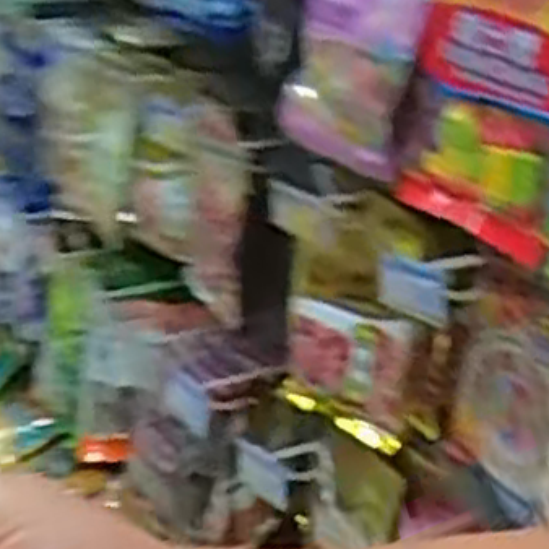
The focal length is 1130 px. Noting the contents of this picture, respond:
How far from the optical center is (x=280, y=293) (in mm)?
1396

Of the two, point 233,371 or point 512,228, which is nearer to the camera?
point 512,228

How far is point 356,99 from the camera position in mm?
1023

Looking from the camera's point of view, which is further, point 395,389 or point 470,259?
point 395,389

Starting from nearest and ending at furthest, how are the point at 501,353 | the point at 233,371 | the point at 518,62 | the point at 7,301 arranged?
the point at 518,62 < the point at 501,353 < the point at 233,371 < the point at 7,301

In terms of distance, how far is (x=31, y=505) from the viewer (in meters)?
0.358

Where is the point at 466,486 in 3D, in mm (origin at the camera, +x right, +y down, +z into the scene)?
(192, 210, 1143)

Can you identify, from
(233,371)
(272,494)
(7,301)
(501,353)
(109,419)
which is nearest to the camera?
(501,353)

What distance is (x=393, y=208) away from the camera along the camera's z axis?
108.2 cm

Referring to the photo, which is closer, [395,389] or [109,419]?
[395,389]

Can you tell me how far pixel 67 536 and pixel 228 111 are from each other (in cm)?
95.6

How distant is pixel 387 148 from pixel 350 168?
0.072m

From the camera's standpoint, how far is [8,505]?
356 millimetres

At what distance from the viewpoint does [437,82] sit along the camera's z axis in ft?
3.120

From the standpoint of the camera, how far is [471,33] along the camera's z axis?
2.951ft

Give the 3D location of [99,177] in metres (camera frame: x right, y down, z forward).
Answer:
(-0.230, -0.128, 1.489)

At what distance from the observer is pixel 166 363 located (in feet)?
4.689

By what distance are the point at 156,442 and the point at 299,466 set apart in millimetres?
262

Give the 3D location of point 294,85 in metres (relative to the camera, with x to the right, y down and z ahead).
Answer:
(0.019, -0.177, 1.052)

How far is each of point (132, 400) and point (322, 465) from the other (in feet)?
1.439

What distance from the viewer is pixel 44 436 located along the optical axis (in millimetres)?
1955

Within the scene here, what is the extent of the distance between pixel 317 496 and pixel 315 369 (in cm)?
17.5

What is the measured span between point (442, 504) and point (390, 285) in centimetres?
30.6
